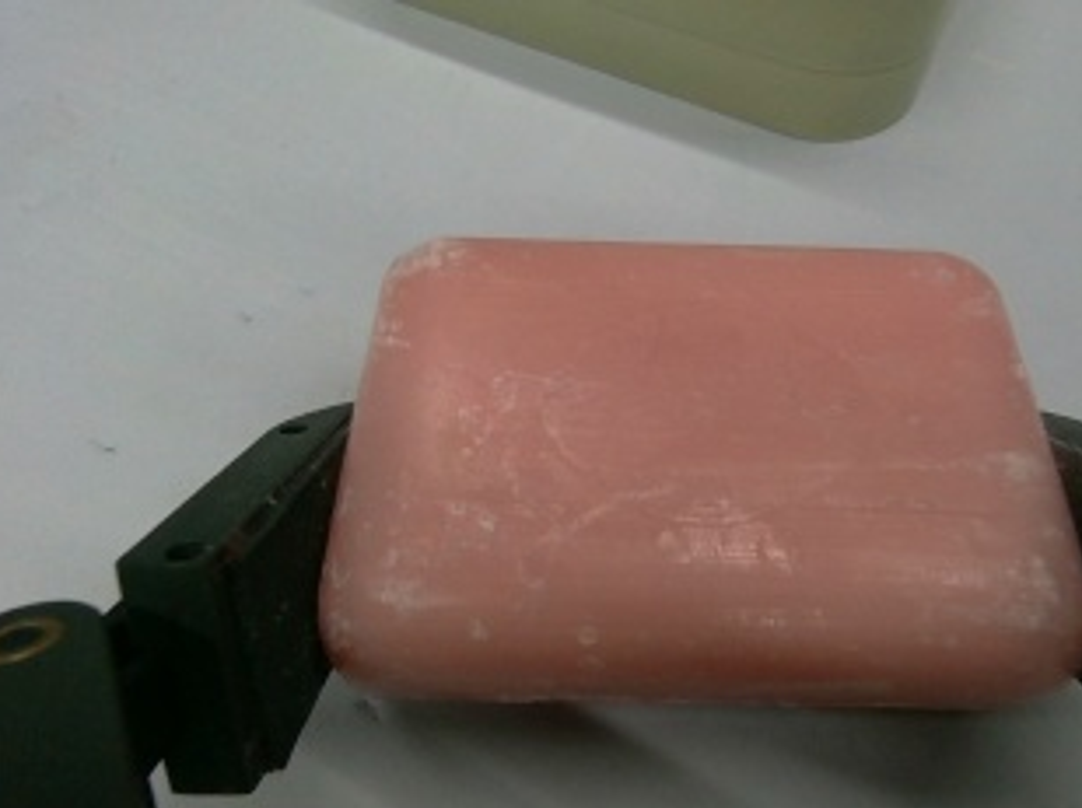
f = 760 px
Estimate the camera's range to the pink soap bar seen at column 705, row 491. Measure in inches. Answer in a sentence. The z-distance from the camera to the pink soap bar seen at column 705, row 491 is 2.7 inches.
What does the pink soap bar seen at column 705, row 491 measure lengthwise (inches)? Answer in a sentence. The maximum extent of the pink soap bar seen at column 705, row 491 is roughly 2.7 inches.
